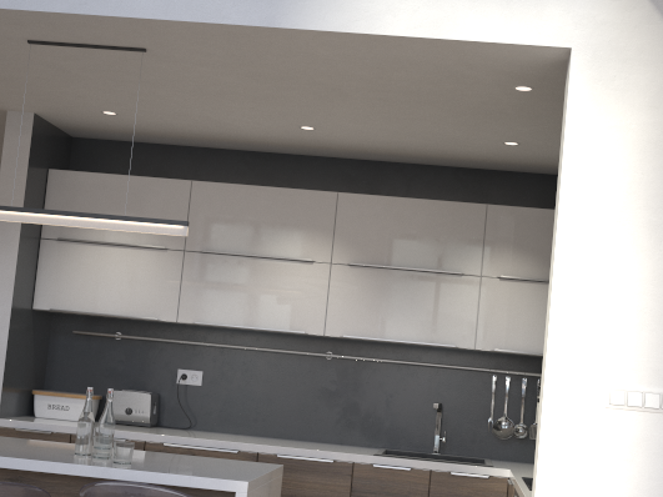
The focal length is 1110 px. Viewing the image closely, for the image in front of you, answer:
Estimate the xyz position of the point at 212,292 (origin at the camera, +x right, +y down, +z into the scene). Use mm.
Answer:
(-653, 246, 6140)

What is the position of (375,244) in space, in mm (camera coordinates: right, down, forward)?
(241, -23, 6069)

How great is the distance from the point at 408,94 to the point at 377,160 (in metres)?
1.59

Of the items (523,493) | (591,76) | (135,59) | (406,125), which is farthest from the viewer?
(406,125)

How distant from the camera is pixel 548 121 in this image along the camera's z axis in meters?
5.10

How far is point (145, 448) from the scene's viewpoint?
5.80 m

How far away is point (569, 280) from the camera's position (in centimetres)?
388

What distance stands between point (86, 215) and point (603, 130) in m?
2.06

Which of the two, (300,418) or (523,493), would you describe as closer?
(523,493)

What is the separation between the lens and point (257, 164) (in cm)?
653

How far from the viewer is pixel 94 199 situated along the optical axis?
628cm

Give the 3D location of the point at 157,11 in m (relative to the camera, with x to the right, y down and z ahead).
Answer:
(-0.64, -0.87, 4.16)

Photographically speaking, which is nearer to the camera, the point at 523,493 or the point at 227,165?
the point at 523,493

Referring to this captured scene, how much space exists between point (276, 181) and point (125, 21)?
2.36 m

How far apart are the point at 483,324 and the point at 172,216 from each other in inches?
71.7

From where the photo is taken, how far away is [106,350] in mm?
6499

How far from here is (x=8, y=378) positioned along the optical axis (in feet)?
19.7

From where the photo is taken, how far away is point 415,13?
4052 millimetres

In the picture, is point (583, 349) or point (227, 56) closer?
point (583, 349)

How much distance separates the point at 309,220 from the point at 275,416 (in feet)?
3.79

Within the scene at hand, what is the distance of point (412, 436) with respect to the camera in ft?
20.5

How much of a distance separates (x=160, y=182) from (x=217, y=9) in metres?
2.24

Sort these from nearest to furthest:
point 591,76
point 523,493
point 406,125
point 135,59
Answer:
point 591,76 → point 523,493 → point 135,59 → point 406,125
